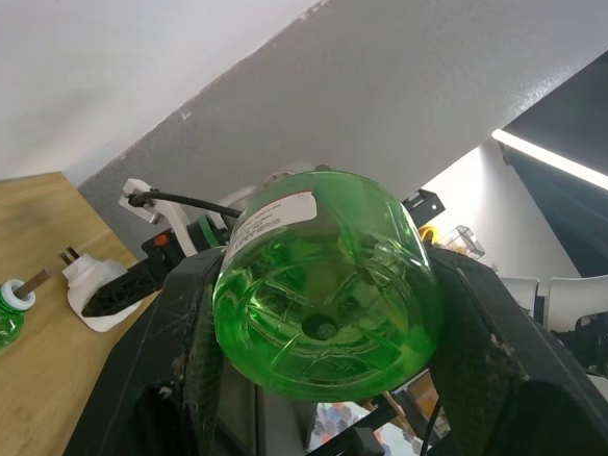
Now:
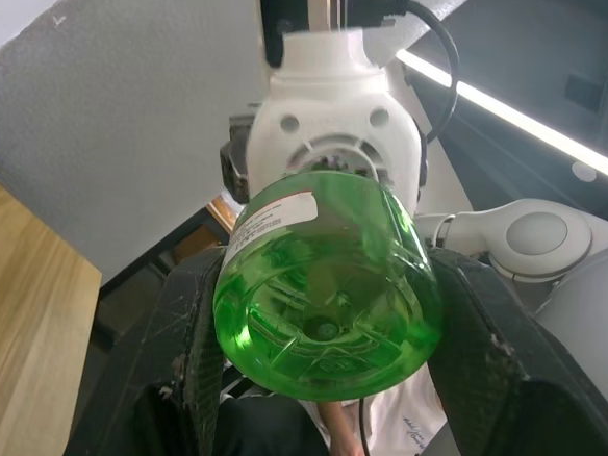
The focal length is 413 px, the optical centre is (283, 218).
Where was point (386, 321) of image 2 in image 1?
on the gripper
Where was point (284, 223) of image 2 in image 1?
moved
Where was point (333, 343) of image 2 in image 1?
moved
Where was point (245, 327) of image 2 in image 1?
moved
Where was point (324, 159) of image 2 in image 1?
hidden
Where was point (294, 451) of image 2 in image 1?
out of view
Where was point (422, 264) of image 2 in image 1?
on the gripper
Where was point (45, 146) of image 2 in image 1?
hidden
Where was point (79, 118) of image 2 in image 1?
[193, 194]
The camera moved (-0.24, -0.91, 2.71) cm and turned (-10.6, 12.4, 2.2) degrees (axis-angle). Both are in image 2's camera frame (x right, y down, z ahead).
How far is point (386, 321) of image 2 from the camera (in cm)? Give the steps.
Same point in image 1: it moves with the camera, so can't triangulate
Depth: about 7.7 cm
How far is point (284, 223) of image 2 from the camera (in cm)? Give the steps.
Same point in image 1: it moved, so can't triangulate
Depth: about 7.6 cm
